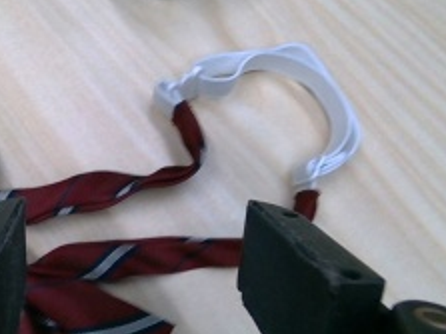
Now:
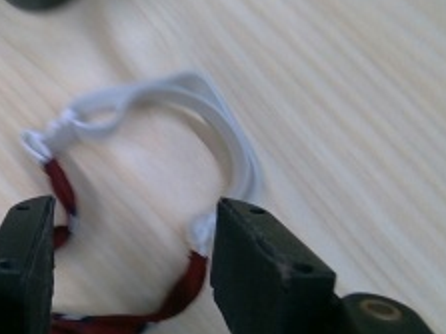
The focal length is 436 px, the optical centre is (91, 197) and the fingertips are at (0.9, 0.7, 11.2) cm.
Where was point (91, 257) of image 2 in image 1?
[205, 193]
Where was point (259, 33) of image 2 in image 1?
[347, 21]
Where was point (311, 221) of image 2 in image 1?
[399, 175]
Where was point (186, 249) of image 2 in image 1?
[292, 192]
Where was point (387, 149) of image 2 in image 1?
out of view
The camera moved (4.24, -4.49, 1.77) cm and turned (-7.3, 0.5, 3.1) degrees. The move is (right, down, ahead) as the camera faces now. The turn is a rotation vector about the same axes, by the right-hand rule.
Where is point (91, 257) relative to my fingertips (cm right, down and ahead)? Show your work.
Match in image 1: (205, 193)
Lens distortion: small
With the camera's turn undone = (205, 193) rotated by (7.3, -0.5, -3.1) degrees = (200, 131)
Parallax in y = 131 - 257 = -126 px
Pixels from centre = 131 - 197 = -66 px
Depth = (focal length * move down - pixels from centre * move ahead) / parallax = (436 * (-4.49) - (-66) * 1.77) / (-126) = (-1957.64 - (-116.82)) / (-126) = -1840.82 / (-126) = 14.6 cm
Right of the camera = (x - centre x) * depth / focal length = (91 - 91) * 14.6 / 436 = 0.0 cm
Down from the camera = (y - centre y) * depth / focal length = (257 - 197) * 14.6 / 436 = 2.0 cm
Offset = (right, down, depth) - fingertips = (0.0, 2.0, 14.6) - (0.9, 0.7, 11.2) = (-0.9, 1.3, 3.4) cm
Between the fingers? no
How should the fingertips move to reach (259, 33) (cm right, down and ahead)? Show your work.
Match in image 1: (347, 21)
Lens distortion: small
With the camera's turn undone = (347, 21) rotated by (7.3, -0.5, -3.1) degrees = (346, -61)
Parallax in y = -61 - 33 = -94 px
Pixels from centre = -61 - 197 = -258 px
Depth = (focal length * move down - pixels from centre * move ahead) / parallax = (436 * (-4.49) - (-258) * 1.77) / (-94) = (-1957.64 - (-456.66)) / (-94) = -1500.98 / (-94) = 16.0 cm
Right of the camera = (x - centre x) * depth / focal length = (259 - 91) * 16.0 / 436 = 6.2 cm
Down from the camera = (y - centre y) * depth / focal length = (33 - 197) * 16.0 / 436 = -6.0 cm
Offset = (right, down, depth) - fingertips = (6.2, -6.0, 16.0) - (0.9, 0.7, 11.2) = (5.3, -6.7, 4.8) cm
Between the fingers? no
